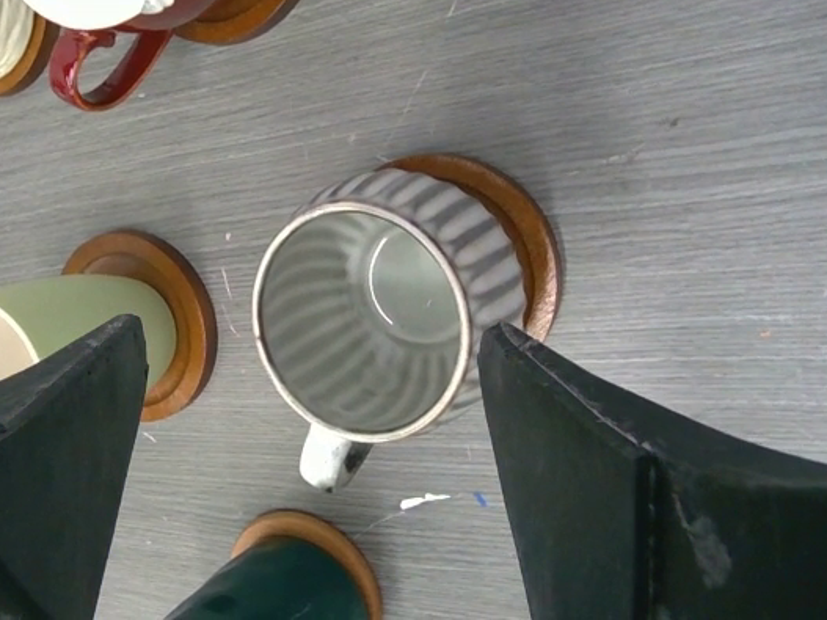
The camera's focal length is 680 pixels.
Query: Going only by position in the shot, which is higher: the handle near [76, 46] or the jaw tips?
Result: the handle near [76, 46]
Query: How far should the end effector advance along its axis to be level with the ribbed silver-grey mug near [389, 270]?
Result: about 115 millimeters
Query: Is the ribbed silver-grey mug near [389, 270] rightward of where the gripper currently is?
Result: yes
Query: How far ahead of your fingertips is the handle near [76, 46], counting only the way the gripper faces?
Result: about 163 millimeters
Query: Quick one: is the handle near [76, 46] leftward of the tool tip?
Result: yes
